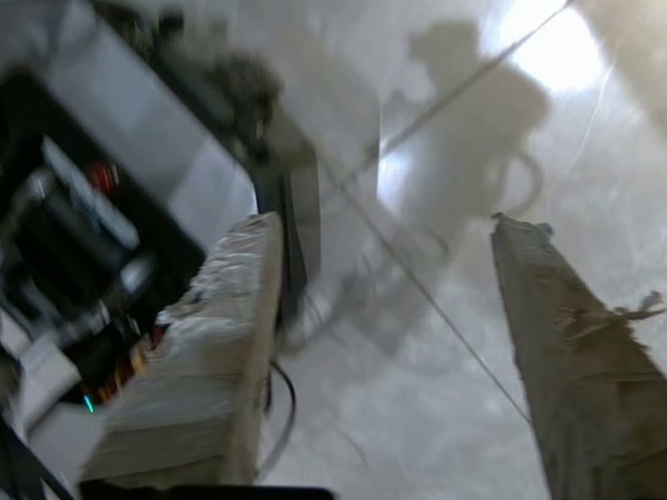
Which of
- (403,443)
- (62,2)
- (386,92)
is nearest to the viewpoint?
(62,2)

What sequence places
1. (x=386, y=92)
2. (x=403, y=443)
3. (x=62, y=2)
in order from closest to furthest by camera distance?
1. (x=62, y=2)
2. (x=386, y=92)
3. (x=403, y=443)

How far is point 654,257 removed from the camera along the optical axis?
24.63 inches

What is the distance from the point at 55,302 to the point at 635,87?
677 millimetres

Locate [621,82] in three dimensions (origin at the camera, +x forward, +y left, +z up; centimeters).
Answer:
(57.8, -31.1, 18.1)

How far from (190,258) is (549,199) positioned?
41.9 cm

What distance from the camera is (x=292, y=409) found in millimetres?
898

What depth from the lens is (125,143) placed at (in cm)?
51.1

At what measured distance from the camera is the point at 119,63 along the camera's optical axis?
18.96 inches

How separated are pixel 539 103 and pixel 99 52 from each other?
0.458m

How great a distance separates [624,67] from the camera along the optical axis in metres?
0.573

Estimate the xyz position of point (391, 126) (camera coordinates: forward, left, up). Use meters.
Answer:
(0.672, -0.071, 0.152)

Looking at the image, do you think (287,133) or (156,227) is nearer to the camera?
(156,227)

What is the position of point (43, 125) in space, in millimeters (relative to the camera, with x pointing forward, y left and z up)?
(539, 287, 123)

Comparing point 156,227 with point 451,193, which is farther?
point 451,193

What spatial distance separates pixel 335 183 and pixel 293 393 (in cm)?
36.9

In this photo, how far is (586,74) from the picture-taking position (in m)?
0.587

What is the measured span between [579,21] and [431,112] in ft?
0.597

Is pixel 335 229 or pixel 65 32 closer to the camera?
pixel 65 32

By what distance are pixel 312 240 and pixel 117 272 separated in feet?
0.918

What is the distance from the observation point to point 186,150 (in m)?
0.491

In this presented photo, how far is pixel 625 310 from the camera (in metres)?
0.658

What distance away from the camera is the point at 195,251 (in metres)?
0.532
